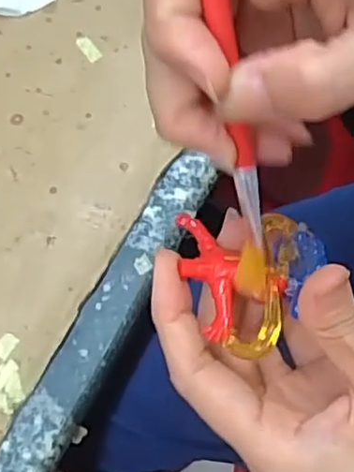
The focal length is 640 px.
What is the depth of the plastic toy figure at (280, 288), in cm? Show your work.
Opposite edges: (178, 264), (325, 264)
Physical size ~ 5.3 cm
Size in the image = 325 - 178 = 147 px
Depth = focal length * physical size / size in the image = 640 * 5.3 / 147 = 23.1 cm
